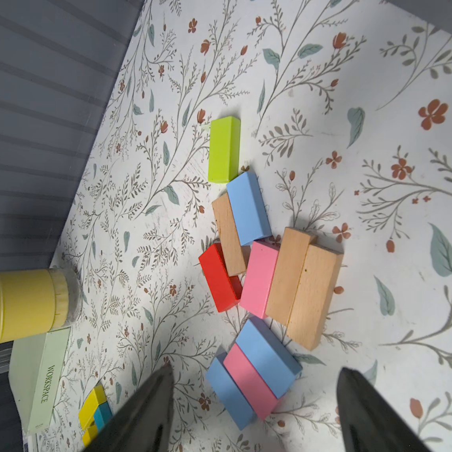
If the fingers spread to 20mm, is the crosswise yellow block at [224, 127] too wide for them?
yes
Relative to the crosswise yellow block at [224, 127], how far left/right, up/down and forward/back is the pink block at [260, 398], using the camera's directions? (Unit: mm)
37mm right; 236mm down; 29mm back
